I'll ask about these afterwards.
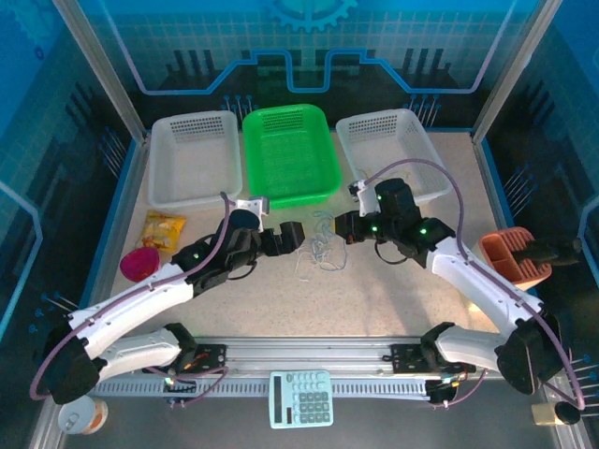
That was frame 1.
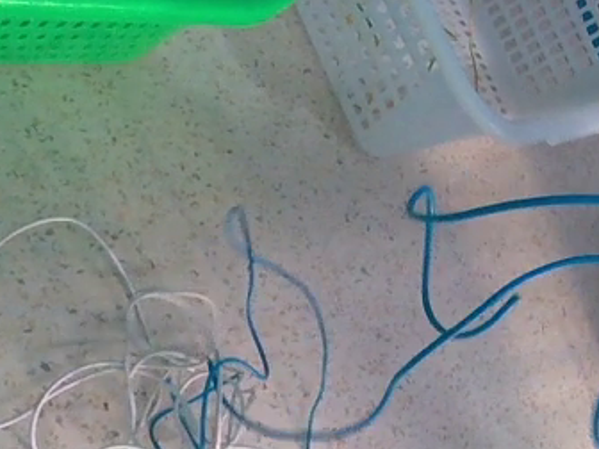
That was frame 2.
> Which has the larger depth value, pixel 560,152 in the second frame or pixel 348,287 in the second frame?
pixel 560,152 in the second frame
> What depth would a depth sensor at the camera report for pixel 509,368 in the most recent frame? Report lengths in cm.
44.1
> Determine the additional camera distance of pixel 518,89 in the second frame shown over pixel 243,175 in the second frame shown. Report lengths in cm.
17.8
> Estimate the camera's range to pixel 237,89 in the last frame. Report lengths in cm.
38.8
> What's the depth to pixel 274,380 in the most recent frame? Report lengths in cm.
33.2
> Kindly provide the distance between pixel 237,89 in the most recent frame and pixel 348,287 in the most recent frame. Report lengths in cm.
12.5
